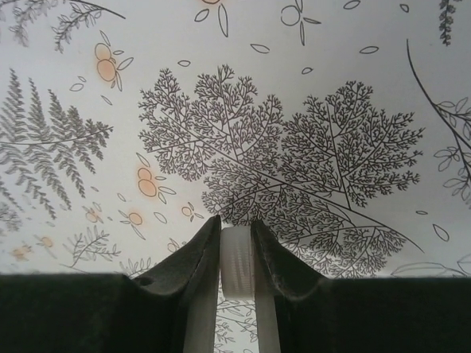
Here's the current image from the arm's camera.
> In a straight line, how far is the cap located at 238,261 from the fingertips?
0.7 in
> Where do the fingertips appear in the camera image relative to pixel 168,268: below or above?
above
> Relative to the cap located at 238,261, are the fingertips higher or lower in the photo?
higher
